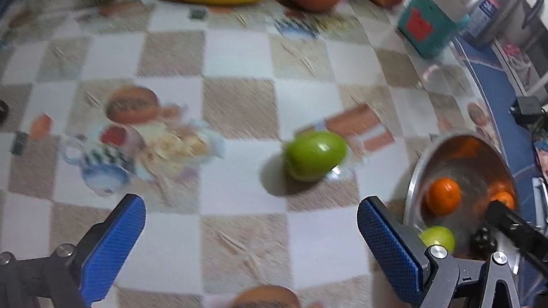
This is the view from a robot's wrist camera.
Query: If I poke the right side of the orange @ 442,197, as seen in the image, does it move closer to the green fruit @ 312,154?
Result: yes
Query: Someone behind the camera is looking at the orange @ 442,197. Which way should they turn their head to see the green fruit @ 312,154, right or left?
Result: left
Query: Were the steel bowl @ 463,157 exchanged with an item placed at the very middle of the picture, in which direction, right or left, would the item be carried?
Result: right
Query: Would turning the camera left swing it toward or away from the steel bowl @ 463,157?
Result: away from
